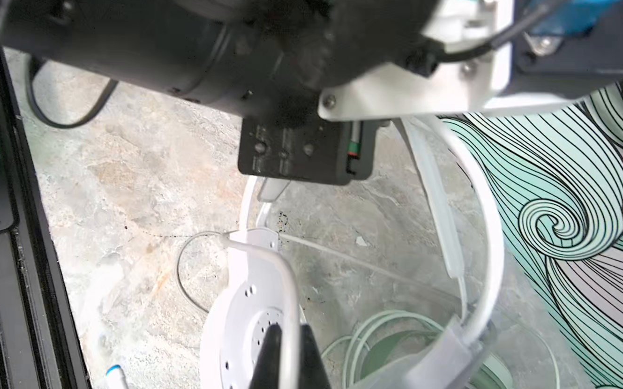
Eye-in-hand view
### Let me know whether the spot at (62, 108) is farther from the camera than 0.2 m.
yes

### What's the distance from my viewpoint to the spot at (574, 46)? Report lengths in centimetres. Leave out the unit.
9.0

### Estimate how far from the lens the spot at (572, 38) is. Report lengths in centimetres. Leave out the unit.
9.0

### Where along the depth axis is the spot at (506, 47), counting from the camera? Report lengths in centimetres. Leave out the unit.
9.2

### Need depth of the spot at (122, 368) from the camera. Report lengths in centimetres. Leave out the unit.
36.6

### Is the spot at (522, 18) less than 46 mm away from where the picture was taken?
no

